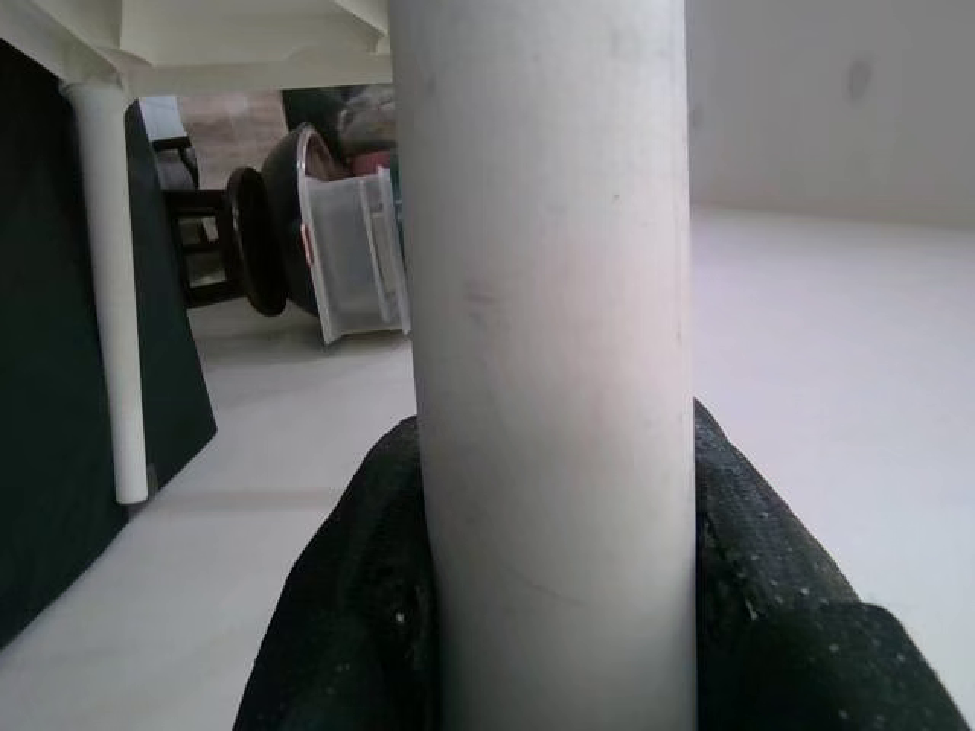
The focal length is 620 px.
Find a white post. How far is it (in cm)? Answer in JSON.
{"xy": [543, 114], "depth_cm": 5.5}
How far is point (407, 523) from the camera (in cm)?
6.4
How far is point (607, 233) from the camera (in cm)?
5.6
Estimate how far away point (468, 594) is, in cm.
6.3
